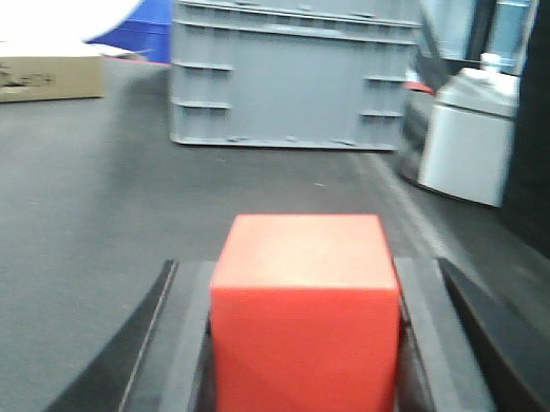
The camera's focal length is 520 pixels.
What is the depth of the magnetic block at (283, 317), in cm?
8.9
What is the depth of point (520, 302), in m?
0.54
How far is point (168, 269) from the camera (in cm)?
11.5
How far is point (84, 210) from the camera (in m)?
0.62
